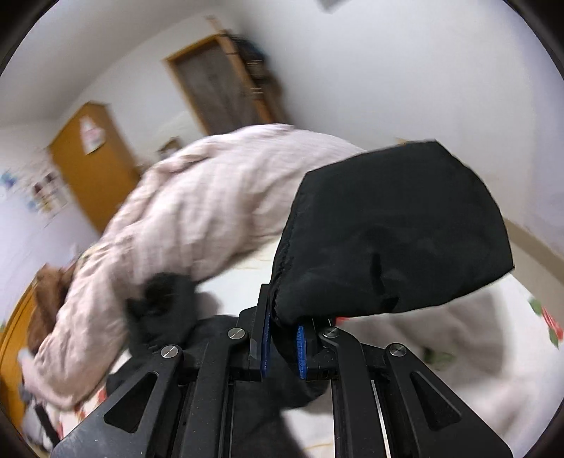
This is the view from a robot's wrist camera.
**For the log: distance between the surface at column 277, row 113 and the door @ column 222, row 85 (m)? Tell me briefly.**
Somewhere around 0.90 m.

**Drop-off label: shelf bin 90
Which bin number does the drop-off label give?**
The label gives bin number 90.

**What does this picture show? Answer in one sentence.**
A black gripper holds up a piece of black cloth above a bed with a pale fluffy blanket and more dark cloth on it, in a white-walled room.

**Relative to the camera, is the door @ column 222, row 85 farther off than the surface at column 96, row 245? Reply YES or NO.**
YES

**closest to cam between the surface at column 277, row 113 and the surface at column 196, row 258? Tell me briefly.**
The closer one is the surface at column 196, row 258.

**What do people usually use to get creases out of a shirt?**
An iron

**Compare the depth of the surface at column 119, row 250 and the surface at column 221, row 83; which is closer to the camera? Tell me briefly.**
I'd say the surface at column 119, row 250.

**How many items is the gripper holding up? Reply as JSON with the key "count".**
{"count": 1}

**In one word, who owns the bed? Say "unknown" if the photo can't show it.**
Unknown

